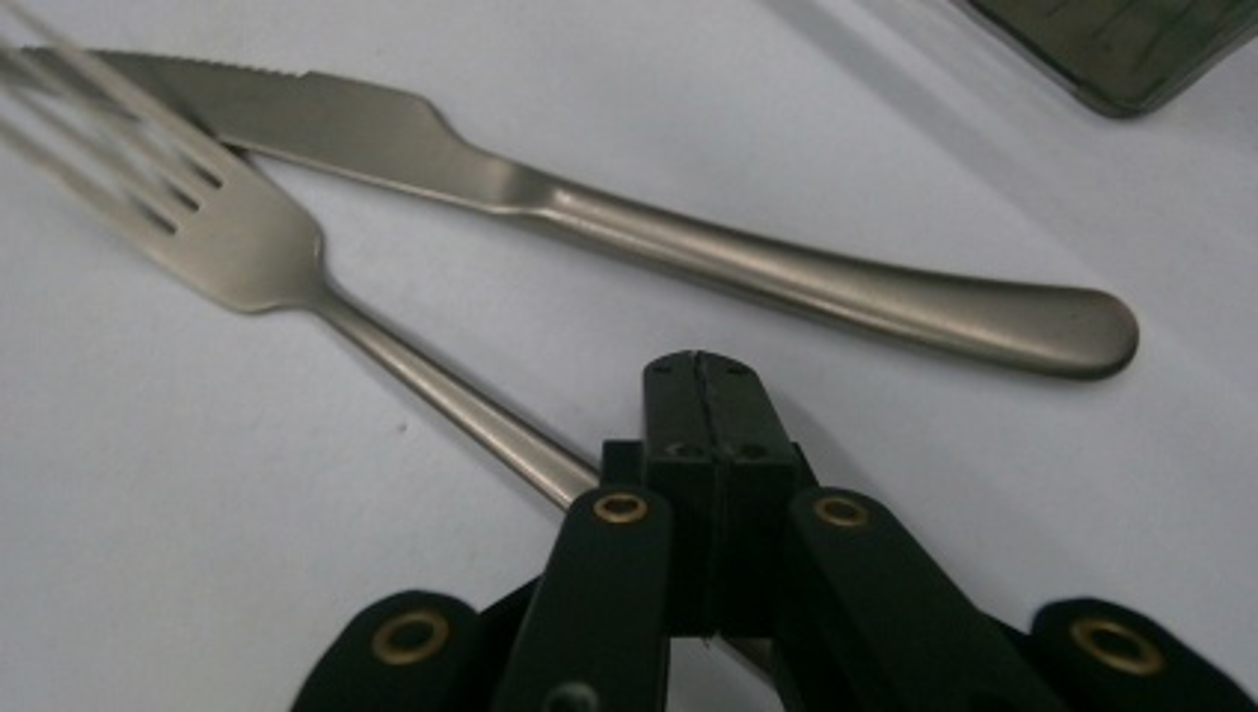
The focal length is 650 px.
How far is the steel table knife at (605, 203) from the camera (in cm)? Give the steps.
Actual span ~ 20.2 cm
Edge pixels: (106, 60), (1130, 354)
Apparent span = sqrt((1130 - 106)**2 + (354 - 60)**2) = 1065 px
Depth = focal length * actual span / apparent span = 650 * 20.2 / 1065 = 12.3 cm
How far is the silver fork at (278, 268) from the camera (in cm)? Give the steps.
Actual span ~ 2.0 cm
Edge pixels: (248, 312), (313, 220)
Apparent span = sqrt((313 - 248)**2 + (312 - 220)**2) = 113 px
Depth = focal length * actual span / apparent span = 650 * 2.0 / 113 = 11.5 cm
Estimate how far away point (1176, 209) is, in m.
0.123
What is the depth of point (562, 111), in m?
0.127
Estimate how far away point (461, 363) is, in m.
0.113
